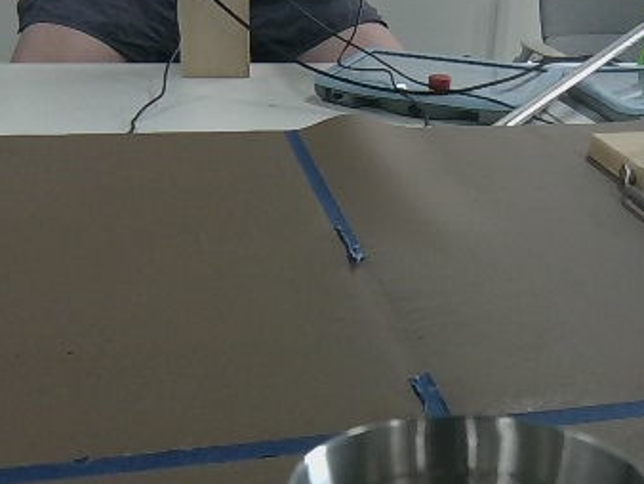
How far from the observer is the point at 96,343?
1.296 feet

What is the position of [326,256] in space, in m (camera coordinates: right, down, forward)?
(0.003, 0.008, 0.485)

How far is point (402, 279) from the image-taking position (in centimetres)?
45.9

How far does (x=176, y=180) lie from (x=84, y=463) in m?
0.295

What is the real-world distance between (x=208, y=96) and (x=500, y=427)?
3.369ft

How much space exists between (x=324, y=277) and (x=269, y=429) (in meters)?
0.135

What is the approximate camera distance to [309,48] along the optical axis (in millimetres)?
1500

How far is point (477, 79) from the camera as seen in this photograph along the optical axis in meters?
1.181

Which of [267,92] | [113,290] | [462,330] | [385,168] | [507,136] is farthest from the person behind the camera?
[267,92]

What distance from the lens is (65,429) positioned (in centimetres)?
33.7

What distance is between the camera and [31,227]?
0.511 m

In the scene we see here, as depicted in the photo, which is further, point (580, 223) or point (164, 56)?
point (164, 56)

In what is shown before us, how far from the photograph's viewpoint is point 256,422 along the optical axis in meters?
0.342

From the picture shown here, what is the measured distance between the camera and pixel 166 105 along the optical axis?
44.67 inches

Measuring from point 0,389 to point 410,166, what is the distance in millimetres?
345

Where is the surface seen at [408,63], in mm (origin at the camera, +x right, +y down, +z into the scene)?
(122, -247, 1253)

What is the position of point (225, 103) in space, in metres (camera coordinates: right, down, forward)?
(-0.120, -0.174, 1.154)

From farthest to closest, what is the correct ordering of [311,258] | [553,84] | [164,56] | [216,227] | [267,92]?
[164,56], [267,92], [553,84], [216,227], [311,258]

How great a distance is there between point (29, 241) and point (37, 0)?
1.077m

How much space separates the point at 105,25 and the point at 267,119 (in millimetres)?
462

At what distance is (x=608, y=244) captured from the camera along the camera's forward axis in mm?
507

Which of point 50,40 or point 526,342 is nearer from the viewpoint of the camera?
point 526,342
